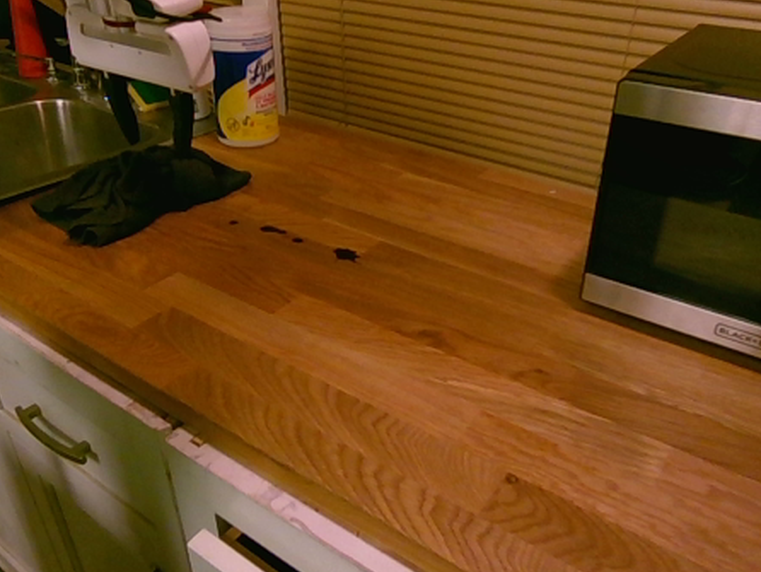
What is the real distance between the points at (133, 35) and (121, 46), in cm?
2.7
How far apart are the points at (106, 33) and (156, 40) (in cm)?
8.0
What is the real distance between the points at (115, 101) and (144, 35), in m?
0.126
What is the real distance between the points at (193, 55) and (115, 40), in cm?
11.6
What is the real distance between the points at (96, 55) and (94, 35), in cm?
2.4
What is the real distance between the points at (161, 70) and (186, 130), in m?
0.082
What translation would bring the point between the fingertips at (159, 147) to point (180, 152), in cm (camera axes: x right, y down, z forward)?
3.6, 1.2, -3.2
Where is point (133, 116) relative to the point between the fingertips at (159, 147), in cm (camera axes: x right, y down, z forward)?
-3.3, -3.9, 0.0
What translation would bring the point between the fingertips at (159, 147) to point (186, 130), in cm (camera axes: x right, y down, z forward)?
4.6, -1.3, -4.1
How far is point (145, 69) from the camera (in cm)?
77.1
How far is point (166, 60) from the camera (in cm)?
74.8
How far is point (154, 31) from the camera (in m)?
0.725
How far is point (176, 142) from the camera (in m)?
0.822
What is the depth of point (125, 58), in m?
0.780
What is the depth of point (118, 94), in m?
0.831
